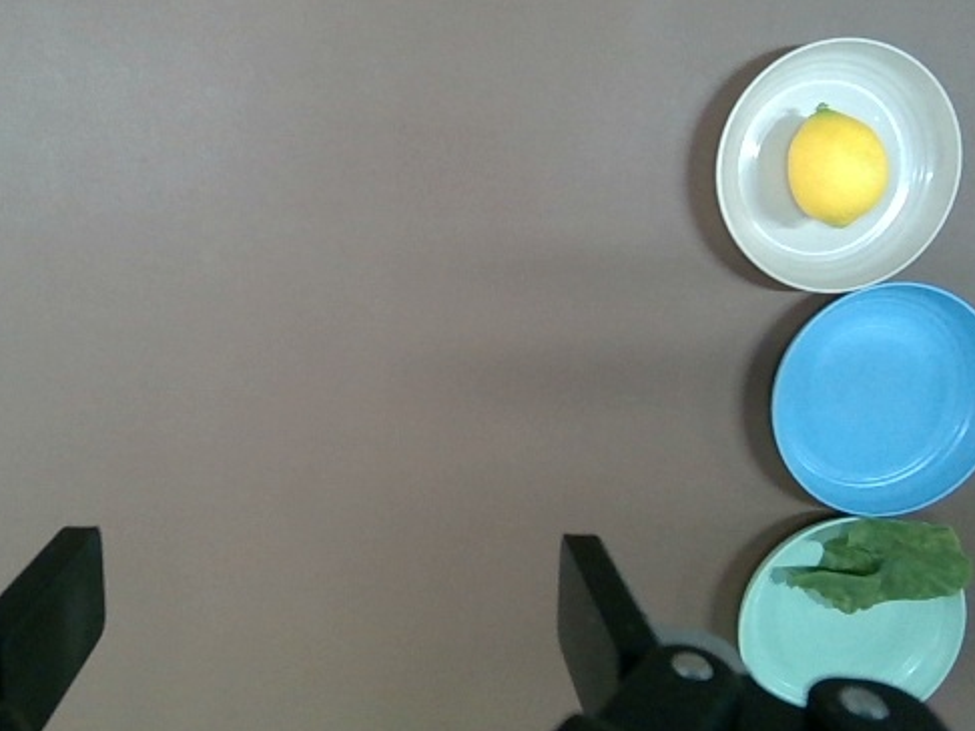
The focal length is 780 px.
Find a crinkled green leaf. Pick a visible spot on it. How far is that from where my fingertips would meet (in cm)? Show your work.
Where the fingertips would meet: pixel (332, 572), depth: about 16.4 cm
Crinkled green leaf: pixel (877, 561), depth: about 66.1 cm
Forward = object depth - fingertip depth = 66.1 - 16.4 = 49.7 cm
Right of the fingertips: about 43.6 cm
Down from the fingertips: about 18.1 cm
Total distance = sqrt(forward^2 + right^2 + down^2) = sqrt(49.7^2 + 43.6^2 + 18.1^2) = 68.5 cm
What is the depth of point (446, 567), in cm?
65.6
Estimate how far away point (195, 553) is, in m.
0.64
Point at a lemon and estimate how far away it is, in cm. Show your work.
Location: (837, 149)
Opposite edges: (813, 215), (859, 122)
Size in pixels = sqrt((859 - 813)^2 + (215 - 122)^2) = 104 px
Real size: about 7.3 cm
Distance = focal length * real size / size in pixels = 780 * 7.3 / 104 = 54.8 cm
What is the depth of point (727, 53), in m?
0.61
